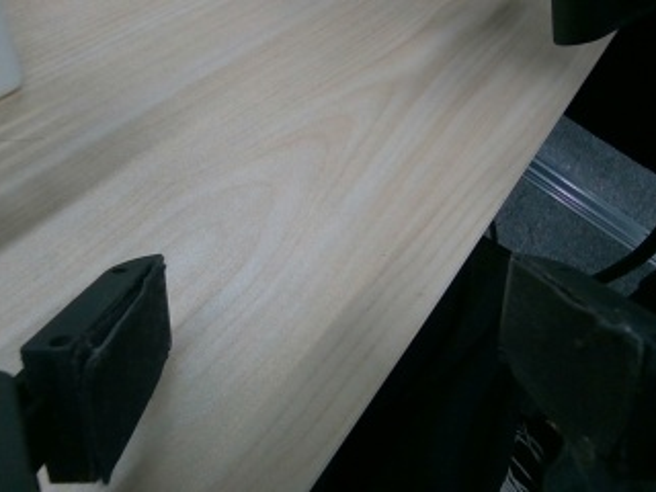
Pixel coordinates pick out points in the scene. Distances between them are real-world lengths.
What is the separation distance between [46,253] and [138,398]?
5.9 centimetres

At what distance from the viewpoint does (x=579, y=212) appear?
108.6 cm

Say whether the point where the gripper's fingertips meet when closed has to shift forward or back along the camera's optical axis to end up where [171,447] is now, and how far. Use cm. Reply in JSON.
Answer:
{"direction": "back", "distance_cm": 1.8}

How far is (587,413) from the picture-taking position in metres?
0.072

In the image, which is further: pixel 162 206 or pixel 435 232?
pixel 435 232

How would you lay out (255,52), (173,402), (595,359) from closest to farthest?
(595,359), (173,402), (255,52)

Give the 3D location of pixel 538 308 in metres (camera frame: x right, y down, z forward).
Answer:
(0.038, 0.011, 0.084)

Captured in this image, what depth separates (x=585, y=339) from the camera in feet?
0.237

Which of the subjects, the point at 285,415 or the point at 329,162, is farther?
the point at 329,162

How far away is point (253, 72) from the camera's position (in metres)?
0.161

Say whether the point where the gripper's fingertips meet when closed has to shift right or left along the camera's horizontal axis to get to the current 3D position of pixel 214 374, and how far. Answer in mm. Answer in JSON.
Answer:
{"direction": "left", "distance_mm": 30}

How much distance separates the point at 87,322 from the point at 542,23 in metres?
0.252

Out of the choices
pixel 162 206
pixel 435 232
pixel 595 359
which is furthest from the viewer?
pixel 435 232

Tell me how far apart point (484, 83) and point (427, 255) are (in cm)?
9.7

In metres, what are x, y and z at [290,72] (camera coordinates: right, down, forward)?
(-0.014, -0.065, 0.167)

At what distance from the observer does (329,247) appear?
0.133 meters

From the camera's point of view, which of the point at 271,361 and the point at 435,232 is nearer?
the point at 271,361

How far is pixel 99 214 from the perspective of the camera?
0.119m

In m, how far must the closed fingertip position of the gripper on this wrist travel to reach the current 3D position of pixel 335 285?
0.013

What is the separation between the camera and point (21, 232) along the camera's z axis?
11.0 centimetres

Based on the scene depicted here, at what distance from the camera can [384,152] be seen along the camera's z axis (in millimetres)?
158

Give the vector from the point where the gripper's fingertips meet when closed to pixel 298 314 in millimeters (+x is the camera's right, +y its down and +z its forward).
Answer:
(-11, 11, 6)

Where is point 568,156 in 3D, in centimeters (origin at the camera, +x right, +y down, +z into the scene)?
(61.6, -22.9, 117.4)

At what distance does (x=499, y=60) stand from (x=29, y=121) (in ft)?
0.620

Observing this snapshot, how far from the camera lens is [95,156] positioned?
0.417 feet

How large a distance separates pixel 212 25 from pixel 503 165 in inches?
4.84
